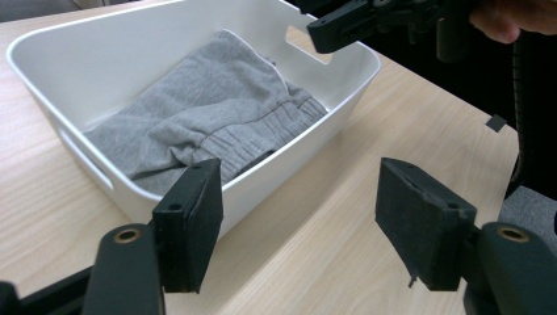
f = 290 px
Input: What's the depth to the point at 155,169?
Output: 9.1 inches.
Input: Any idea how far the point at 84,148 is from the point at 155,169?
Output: 2.5 inches.
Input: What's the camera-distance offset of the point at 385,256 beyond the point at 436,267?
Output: 7.3 inches.
